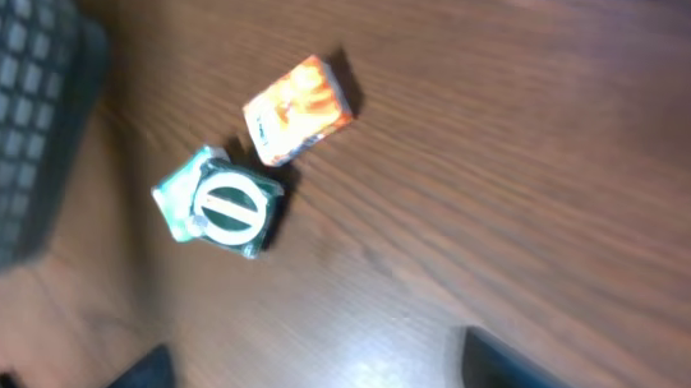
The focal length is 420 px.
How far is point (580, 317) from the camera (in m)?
0.231
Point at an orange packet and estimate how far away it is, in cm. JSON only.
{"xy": [298, 111], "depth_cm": 29.9}
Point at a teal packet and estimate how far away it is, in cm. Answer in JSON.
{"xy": [217, 199], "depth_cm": 32.0}
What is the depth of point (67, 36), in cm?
42.7
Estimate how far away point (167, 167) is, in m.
0.416
